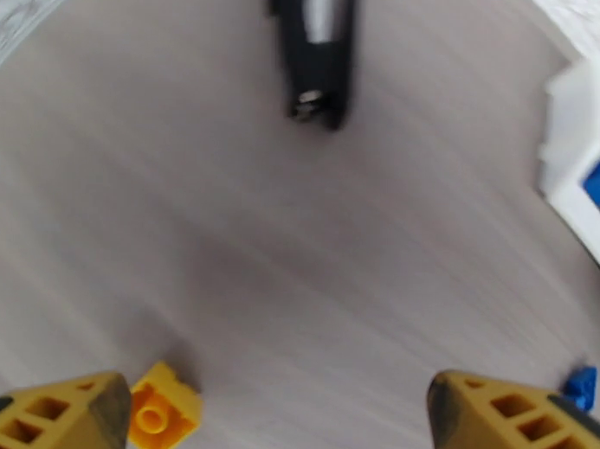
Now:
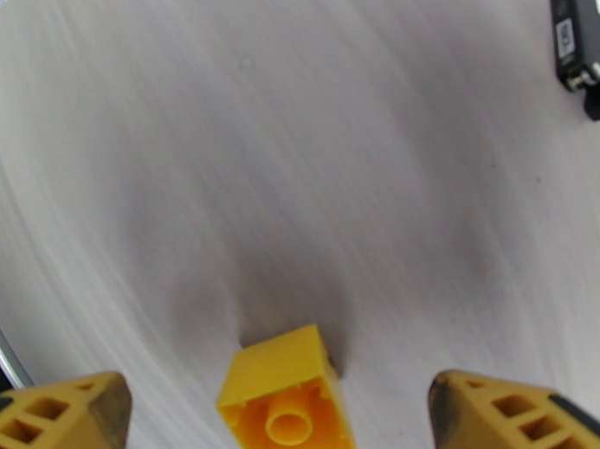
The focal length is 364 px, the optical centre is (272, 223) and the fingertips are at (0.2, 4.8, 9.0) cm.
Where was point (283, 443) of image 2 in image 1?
[153, 432]
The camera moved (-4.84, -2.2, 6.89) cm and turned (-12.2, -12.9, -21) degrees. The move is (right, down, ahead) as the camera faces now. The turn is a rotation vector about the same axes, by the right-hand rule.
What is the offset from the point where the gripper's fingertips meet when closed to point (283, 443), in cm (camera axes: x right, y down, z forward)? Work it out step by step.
Match in image 1: (153, 432)
Lens distortion: small
Without the rotation = (153, 432) rotated by (12.2, 12.9, 21) degrees = (199, 298)
Parallax in y = 298 - 443 = -145 px
Pixels from centre = 298 - 223 = 75 px
Depth = (focal length * move down - pixels from centre * move ahead) / parallax = (364 * (-2.2) - 75 * 6.89) / (-145) = (-800.8 - 516.75) / (-145) = -1317.55 / (-145) = 9.1 cm
Right of the camera ≈ 0.3 cm
Down from the camera ≈ 6.5 cm
Offset = (right, down, depth) - fingertips = (0.3, 6.5, 9.1) - (0.2, 4.8, 9.0) = (0.1, 1.7, 0.1) cm
Between the fingers? maybe
